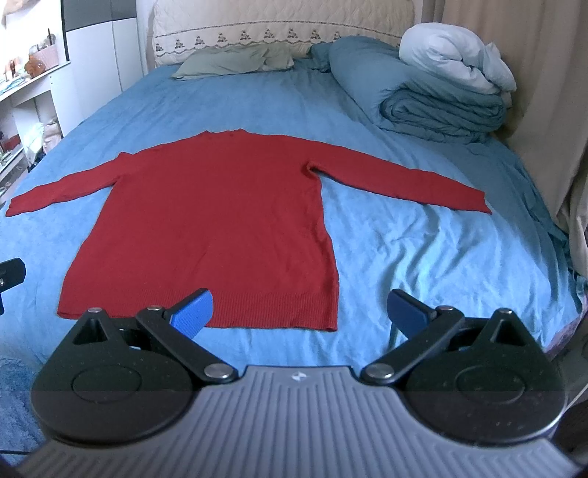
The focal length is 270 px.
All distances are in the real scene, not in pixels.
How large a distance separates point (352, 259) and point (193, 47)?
1.853 m

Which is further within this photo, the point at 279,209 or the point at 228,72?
the point at 228,72

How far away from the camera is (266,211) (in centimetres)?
51.9

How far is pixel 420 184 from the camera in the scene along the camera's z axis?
0.598m

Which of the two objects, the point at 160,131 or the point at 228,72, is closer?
the point at 160,131

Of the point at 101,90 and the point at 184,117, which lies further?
the point at 101,90

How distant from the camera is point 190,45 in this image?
57.09 inches

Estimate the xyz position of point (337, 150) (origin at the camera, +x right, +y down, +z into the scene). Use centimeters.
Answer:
(9.9, -21.5, 67.8)

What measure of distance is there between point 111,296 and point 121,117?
93.0cm

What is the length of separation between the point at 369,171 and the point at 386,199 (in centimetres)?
9.0

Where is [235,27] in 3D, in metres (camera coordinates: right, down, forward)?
(-0.431, -1.392, 1.428)

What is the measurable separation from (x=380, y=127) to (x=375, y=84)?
156 millimetres

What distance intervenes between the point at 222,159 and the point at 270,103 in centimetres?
46.4

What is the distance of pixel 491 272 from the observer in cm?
42.8

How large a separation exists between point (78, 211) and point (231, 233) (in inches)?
16.18

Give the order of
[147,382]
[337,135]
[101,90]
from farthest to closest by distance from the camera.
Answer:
[101,90]
[337,135]
[147,382]

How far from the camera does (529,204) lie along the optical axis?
0.577 metres

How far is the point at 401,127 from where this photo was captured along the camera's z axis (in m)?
0.815

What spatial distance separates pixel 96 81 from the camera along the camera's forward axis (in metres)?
1.114

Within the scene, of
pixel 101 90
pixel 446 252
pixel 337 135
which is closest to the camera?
pixel 446 252

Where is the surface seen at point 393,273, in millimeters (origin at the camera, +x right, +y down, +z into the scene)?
(154, 64, 427)

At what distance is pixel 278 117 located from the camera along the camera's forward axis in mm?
866

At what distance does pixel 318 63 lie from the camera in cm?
138.9
